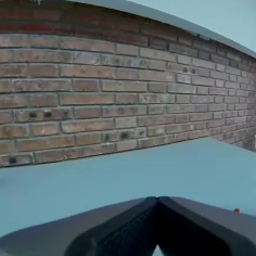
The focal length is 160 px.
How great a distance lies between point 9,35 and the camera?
501 mm

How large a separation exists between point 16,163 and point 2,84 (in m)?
0.314

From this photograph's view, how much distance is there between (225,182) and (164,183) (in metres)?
0.217

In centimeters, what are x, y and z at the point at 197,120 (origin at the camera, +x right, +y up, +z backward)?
(44.7, 4.1, -98.6)

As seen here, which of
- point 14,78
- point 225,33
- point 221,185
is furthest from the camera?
point 225,33

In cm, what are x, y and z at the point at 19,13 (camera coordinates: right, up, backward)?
(-43.4, 42.4, -49.1)

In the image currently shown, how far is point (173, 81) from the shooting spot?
84.5 cm

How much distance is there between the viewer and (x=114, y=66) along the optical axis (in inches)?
27.55

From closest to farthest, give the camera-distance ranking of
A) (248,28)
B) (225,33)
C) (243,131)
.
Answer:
1. (225,33)
2. (248,28)
3. (243,131)

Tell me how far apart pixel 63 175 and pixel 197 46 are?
97.7cm

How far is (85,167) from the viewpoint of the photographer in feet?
2.121

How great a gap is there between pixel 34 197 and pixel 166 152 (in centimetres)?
58.6

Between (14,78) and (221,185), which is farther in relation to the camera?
(14,78)

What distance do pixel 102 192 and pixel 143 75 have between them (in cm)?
55.2

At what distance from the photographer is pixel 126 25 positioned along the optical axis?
673 mm

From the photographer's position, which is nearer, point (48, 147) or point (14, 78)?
point (14, 78)

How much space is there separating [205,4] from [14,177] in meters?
1.188

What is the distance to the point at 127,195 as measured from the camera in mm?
479

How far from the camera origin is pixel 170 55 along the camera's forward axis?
80.6cm

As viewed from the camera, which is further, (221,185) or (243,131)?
(243,131)

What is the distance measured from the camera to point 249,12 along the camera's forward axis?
85.8cm

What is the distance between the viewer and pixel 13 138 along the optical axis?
594 millimetres

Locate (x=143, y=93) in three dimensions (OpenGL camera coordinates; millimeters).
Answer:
(76, 168, -789)
